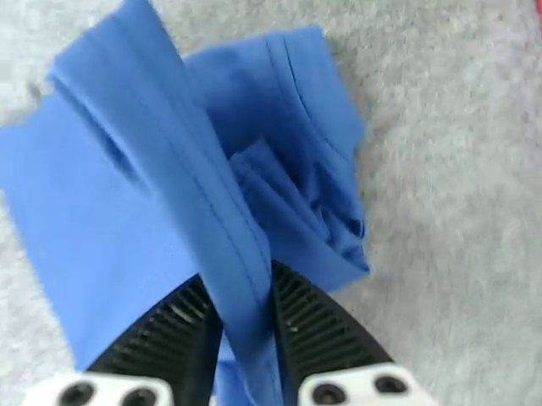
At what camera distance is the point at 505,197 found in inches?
7.70

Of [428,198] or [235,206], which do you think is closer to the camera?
[235,206]

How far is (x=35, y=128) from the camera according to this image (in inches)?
7.24

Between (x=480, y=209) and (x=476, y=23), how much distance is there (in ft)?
0.292

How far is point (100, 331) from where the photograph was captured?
20.0 cm

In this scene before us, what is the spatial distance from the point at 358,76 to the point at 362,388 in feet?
0.486

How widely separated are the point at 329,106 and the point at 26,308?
0.192m

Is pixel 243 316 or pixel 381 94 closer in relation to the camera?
pixel 243 316

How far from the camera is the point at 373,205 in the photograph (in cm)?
19.7

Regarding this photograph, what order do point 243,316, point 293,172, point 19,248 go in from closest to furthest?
1. point 243,316
2. point 293,172
3. point 19,248

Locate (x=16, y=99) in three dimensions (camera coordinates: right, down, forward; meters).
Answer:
(-0.120, -0.049, 0.189)

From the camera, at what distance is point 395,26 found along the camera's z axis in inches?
7.06

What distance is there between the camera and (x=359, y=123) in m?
0.181

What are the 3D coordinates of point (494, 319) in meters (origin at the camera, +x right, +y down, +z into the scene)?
(0.126, 0.065, 0.210)

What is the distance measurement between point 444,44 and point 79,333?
0.233 meters

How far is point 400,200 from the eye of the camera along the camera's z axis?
19.6cm

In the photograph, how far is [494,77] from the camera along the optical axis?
0.602 ft

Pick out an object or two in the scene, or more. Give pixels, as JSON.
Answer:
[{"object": "blue shirt", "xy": [168, 168]}]
